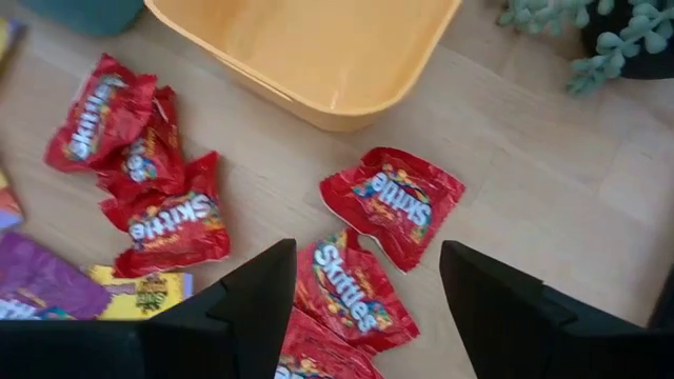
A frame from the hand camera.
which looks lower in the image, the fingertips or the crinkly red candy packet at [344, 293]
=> The crinkly red candy packet at [344, 293] is lower in the image.
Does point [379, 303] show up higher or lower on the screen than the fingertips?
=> Point [379, 303] is lower in the photo.
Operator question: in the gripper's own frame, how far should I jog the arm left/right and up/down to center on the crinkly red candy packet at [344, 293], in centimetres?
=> The gripper should go 0.5 centimetres to the left and 7.5 centimetres down.
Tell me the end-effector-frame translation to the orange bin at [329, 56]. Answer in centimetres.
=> In the gripper's own frame, the offset from the fingertips to the orange bin at [329, 56] is 1.6 centimetres to the left, 6.1 centimetres up and 15.4 centimetres forward.
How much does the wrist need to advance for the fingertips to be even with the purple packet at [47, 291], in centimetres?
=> Around 7.6 centimetres to go.
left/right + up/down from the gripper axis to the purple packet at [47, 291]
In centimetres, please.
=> The in-plane displacement from the gripper axis to the purple packet at [47, 291] amounts to 18.7 centimetres to the left and 7.4 centimetres down.
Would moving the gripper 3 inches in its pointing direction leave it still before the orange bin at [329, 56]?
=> yes
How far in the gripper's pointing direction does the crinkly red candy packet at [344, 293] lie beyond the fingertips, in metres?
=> I'd say 0.078 metres.
